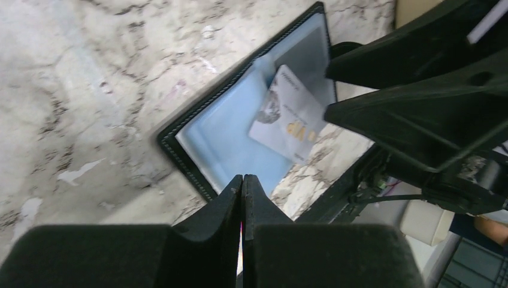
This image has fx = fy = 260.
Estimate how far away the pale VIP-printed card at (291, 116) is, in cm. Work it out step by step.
Physical span ≈ 5.3 cm
Opposite edges: (273, 149), (306, 89)
Span in the image = √((306 − 273)² + (149 − 89)²) = 68 px
Depth = focal length × physical span ÷ span in the image = 260 × 5.3 ÷ 68 = 20.3 cm
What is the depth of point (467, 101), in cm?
14.0
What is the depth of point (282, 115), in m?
0.191
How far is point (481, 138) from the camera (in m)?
0.140
